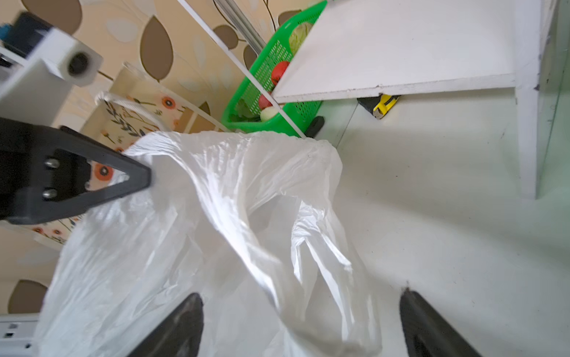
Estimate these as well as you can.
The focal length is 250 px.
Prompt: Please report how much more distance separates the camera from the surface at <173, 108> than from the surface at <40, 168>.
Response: ~329 mm

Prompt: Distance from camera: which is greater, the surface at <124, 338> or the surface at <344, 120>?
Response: the surface at <344, 120>

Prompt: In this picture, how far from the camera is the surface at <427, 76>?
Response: ~190 mm

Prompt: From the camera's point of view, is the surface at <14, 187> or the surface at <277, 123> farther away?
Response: the surface at <277, 123>

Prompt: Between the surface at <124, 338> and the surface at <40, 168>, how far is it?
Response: ~133 mm

